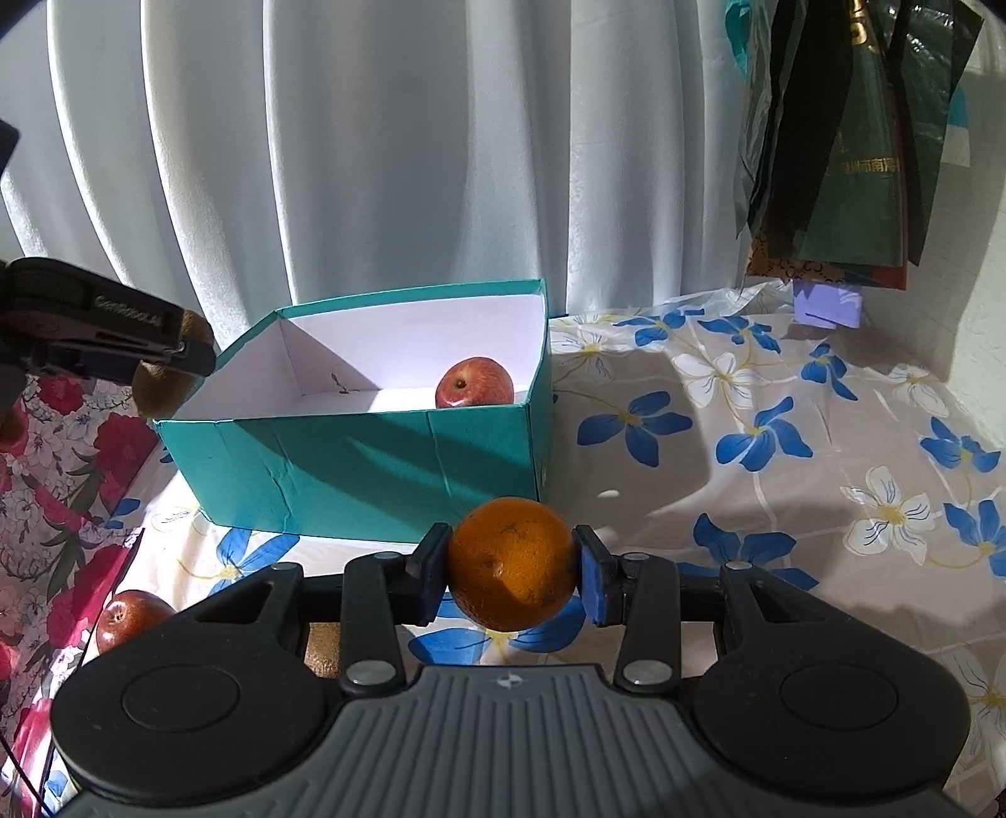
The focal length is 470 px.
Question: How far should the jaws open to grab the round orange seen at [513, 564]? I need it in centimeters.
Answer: Close to 3.2cm.

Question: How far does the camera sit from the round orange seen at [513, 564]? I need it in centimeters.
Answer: Estimated at 11.2cm.

